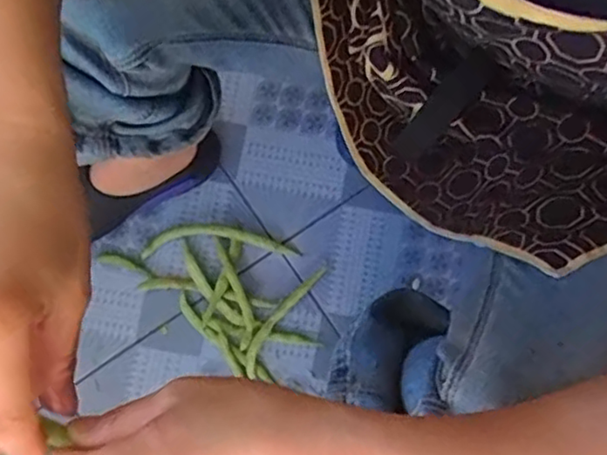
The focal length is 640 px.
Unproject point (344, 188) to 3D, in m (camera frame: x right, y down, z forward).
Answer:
(0.050, -0.048, 0.799)

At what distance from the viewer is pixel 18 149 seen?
25.8 centimetres

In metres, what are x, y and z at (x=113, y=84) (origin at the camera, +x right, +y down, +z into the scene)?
(-0.132, -0.099, 0.447)

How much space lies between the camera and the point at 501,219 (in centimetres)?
42.5

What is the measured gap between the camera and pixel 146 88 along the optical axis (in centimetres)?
47.6

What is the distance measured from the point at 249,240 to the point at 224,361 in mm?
146

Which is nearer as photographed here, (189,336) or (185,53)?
(185,53)

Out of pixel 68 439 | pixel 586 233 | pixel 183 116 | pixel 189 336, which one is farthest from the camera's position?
pixel 189 336

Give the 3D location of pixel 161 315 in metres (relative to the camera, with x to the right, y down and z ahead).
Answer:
(-0.168, 0.104, 0.762)

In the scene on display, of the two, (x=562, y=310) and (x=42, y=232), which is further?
(x=562, y=310)

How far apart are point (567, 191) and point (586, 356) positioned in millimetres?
144

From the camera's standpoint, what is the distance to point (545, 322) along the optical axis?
13.19 inches

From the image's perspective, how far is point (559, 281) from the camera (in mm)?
355

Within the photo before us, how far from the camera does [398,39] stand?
1.535ft

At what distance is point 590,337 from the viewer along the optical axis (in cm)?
32.3

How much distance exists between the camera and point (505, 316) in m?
0.35

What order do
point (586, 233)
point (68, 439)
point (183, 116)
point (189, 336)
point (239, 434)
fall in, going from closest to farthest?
point (239, 434) → point (68, 439) → point (586, 233) → point (183, 116) → point (189, 336)

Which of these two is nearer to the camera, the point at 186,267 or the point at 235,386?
the point at 235,386

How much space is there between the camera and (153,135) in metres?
0.52

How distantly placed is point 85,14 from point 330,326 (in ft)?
1.63

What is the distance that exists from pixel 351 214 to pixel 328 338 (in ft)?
0.51

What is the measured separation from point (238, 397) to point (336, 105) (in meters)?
0.31

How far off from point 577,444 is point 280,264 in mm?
551
